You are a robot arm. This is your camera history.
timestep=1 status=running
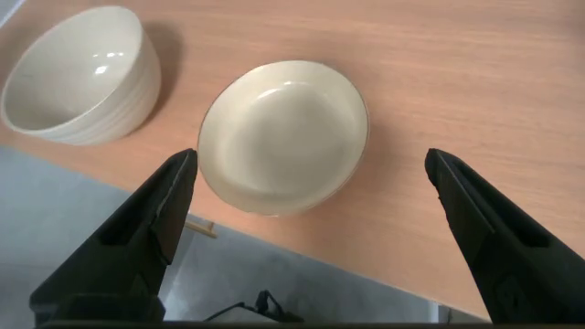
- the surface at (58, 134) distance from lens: 0.241 metres.
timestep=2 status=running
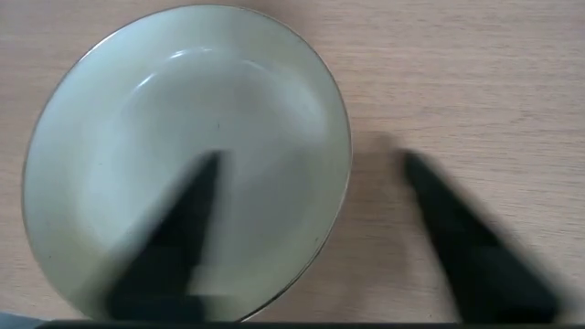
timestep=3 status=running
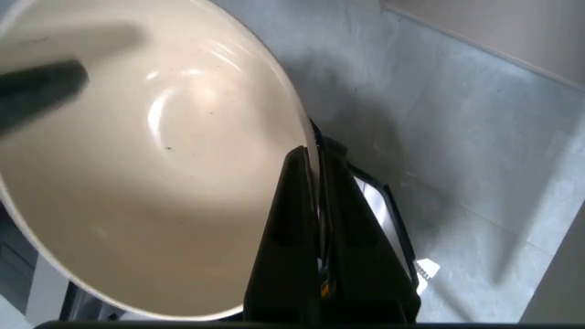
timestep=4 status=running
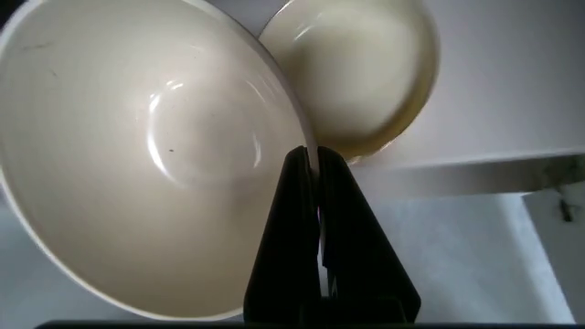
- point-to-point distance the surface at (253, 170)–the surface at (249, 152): 0.010 metres.
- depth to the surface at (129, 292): 0.150 metres.
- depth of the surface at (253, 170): 0.163 metres.
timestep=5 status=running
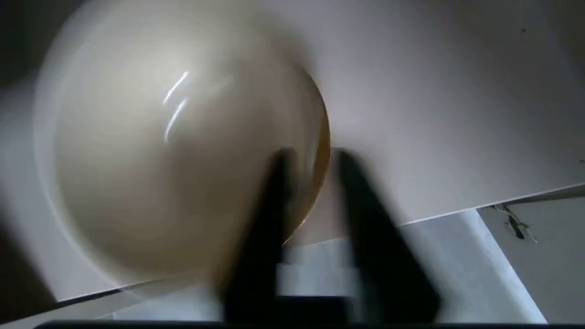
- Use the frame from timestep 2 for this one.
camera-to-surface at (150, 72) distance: 0.161 metres.
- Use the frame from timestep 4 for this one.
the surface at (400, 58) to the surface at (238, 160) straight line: 0.135 metres.
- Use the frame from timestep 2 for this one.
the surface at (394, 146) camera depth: 0.137 metres.
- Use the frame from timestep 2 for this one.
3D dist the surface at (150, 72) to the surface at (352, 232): 0.134 metres.
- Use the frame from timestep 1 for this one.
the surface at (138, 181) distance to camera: 0.277 metres.
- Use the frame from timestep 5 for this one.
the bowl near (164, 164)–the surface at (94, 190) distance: 0.038 metres.
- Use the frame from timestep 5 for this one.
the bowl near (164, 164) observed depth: 0.178 metres.
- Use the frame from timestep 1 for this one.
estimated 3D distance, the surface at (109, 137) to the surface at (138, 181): 0.048 metres.
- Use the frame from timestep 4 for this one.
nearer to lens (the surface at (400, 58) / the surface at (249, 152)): The surface at (249, 152).
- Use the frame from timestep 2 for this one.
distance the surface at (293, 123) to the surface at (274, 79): 0.025 metres.
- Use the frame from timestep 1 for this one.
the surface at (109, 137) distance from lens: 0.273 metres.
